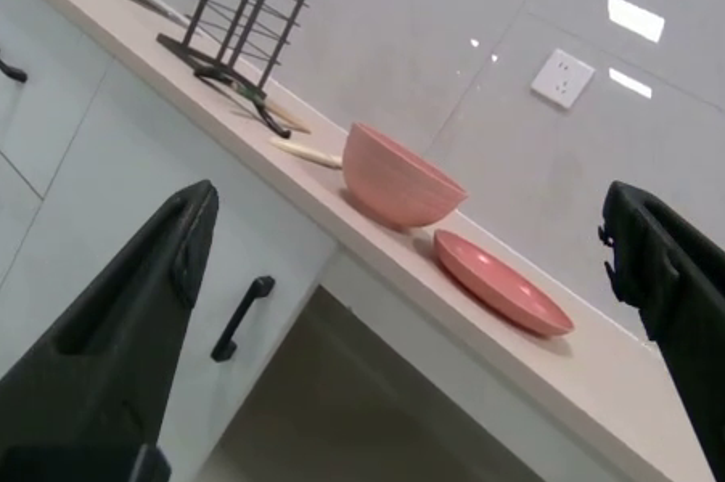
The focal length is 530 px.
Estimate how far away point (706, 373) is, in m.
0.09
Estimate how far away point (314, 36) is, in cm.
123.1
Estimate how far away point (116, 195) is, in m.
0.63
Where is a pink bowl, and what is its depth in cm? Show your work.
Position in the image: (397, 185)
Edge pixels: (345, 153), (444, 216)
Size in pixels = sqrt((444 - 345)**2 + (216 - 153)**2) = 117 px
Physical size ~ 12.0 cm
Depth = focal length * physical size / size in pixels = 530 * 12.0 / 117 = 54.4 cm
